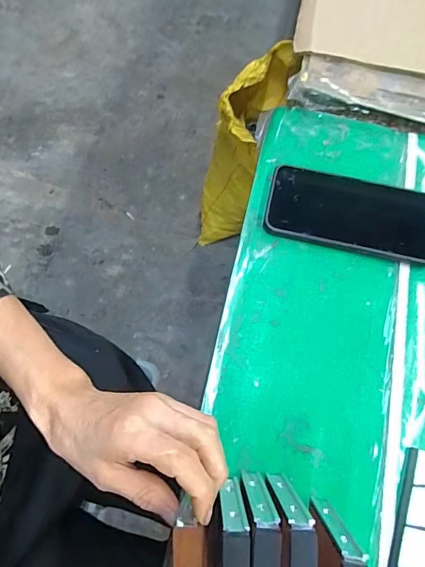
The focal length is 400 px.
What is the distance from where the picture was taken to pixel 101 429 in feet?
0.81

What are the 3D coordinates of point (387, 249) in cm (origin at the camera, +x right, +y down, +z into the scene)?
(16.2, -3.2, 37.2)

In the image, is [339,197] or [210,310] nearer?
[339,197]

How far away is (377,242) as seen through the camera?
373 millimetres

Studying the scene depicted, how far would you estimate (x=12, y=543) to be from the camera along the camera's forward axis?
0.38 meters

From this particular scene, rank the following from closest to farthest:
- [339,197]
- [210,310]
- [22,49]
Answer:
[339,197]
[210,310]
[22,49]

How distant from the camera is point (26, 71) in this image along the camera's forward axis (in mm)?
1347

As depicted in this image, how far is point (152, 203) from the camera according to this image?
1.18 m

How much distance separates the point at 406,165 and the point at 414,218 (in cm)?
7.7

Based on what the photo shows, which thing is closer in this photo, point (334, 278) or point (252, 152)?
point (334, 278)

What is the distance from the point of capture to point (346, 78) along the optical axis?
0.46 metres

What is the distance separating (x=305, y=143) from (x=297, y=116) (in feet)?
0.12

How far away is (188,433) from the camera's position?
248 mm

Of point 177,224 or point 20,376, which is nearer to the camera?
point 20,376

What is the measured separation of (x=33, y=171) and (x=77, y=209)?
0.19m

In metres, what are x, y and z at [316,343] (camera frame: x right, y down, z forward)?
(0.091, 0.052, 0.352)

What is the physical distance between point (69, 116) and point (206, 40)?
570 mm

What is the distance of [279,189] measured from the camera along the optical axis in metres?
0.39

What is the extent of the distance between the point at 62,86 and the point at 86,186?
1.434 feet

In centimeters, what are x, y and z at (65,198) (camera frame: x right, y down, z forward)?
(-42.6, -24.7, 116.6)

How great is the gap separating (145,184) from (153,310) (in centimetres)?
39.6

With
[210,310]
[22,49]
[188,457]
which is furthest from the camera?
[22,49]

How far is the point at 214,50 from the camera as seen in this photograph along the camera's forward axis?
4.608 ft
